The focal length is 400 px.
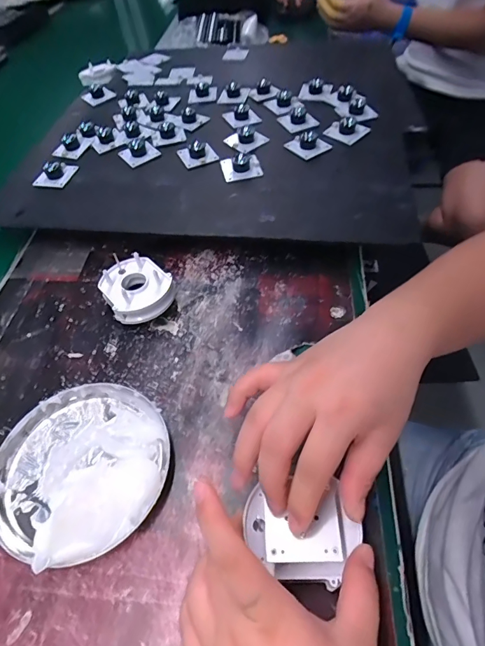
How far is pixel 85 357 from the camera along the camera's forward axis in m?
0.365

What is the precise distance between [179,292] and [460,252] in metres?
0.255

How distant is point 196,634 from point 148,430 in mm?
140

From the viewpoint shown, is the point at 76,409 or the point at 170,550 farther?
the point at 76,409

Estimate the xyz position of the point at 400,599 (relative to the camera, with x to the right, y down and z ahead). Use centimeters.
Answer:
(9.5, 16.6, 23.8)

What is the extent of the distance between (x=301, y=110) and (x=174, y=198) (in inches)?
8.89

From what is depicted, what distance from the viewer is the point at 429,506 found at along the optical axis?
0.421 metres

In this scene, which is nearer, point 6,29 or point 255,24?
point 255,24

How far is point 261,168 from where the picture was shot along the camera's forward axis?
1.554 feet

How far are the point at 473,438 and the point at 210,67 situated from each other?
2.760 ft

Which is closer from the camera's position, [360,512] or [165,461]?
[360,512]

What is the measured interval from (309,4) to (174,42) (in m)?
0.394

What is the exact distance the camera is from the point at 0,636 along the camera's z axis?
0.785ft

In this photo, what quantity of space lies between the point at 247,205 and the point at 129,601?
366 mm

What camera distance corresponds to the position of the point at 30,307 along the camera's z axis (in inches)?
16.06

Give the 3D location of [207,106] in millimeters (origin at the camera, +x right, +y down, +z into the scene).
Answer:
(-52, -328, 600)

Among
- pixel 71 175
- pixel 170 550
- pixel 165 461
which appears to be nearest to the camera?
pixel 170 550

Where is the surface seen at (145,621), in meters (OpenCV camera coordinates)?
(-0.059, 0.180, 0.240)

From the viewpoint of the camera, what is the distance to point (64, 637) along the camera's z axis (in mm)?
237

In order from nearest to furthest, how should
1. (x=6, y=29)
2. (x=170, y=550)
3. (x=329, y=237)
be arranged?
1. (x=170, y=550)
2. (x=329, y=237)
3. (x=6, y=29)

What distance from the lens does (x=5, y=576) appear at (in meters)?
0.259

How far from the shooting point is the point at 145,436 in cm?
30.8

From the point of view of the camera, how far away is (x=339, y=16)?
894 mm
